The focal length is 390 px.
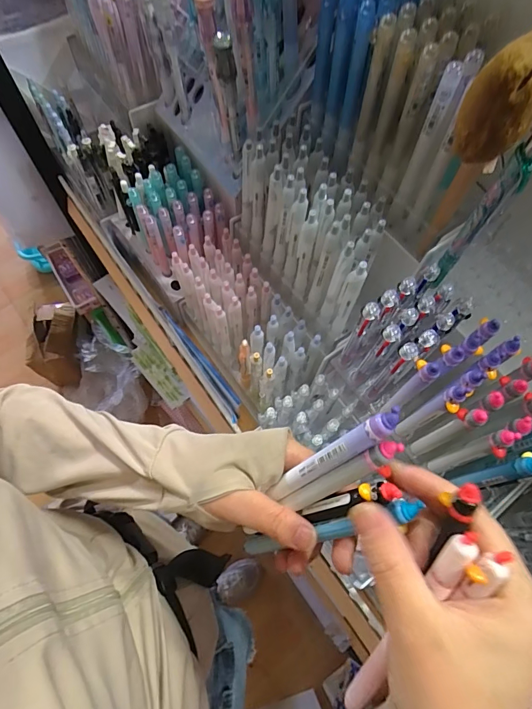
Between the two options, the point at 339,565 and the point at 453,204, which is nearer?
the point at 339,565

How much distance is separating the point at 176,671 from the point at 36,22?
65.1 cm

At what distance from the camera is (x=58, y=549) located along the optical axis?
0.743ft

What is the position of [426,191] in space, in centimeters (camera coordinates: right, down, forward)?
(12.0, -12.1, 29.2)

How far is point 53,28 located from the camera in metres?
0.428

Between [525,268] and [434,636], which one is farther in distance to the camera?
[525,268]

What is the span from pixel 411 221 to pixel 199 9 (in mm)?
211

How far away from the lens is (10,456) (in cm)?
30.8

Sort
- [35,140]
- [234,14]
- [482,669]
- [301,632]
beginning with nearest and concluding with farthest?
[482,669], [234,14], [35,140], [301,632]

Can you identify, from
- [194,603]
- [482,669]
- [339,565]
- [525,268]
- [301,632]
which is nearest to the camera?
[482,669]

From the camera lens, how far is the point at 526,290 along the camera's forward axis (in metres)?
0.281

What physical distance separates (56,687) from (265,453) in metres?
0.133

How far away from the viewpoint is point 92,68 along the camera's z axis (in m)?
0.441

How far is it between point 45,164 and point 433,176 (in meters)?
0.507

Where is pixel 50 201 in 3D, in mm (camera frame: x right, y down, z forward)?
(-330, -235, 599)

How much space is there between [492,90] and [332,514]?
22.6cm

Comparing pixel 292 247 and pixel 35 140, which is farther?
pixel 35 140

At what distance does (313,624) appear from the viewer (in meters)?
1.154

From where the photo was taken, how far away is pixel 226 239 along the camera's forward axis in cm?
40.6

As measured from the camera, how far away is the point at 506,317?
271 mm

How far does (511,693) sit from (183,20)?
0.471m

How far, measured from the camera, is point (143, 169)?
0.410 metres

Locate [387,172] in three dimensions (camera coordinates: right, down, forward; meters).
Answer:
(0.096, -0.145, 0.312)
